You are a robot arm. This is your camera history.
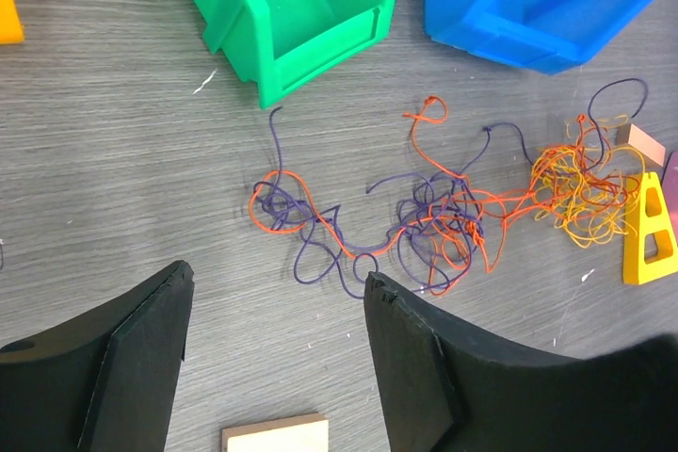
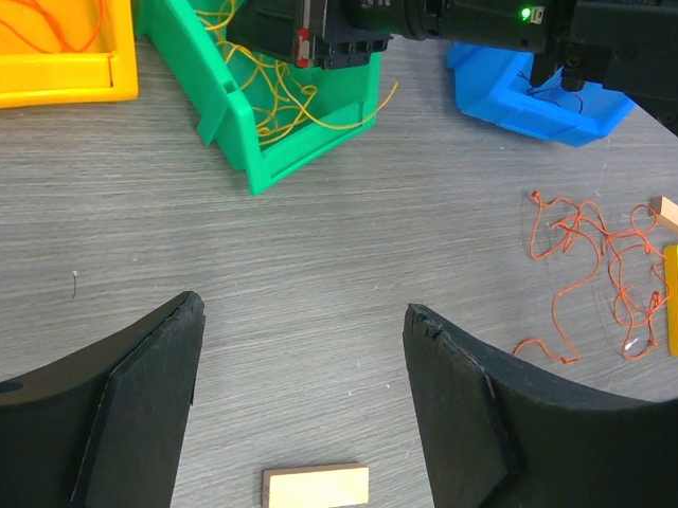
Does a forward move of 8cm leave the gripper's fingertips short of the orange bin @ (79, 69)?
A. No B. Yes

B. Yes

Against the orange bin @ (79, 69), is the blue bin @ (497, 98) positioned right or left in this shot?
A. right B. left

A. right

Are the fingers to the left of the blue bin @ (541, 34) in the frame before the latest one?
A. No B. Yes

B. Yes

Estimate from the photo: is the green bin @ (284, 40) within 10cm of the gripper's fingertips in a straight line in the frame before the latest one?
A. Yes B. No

B. No

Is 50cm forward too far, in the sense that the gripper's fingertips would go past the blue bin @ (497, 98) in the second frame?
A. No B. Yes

B. Yes

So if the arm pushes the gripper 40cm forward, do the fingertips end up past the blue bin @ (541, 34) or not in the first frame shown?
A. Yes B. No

A. Yes

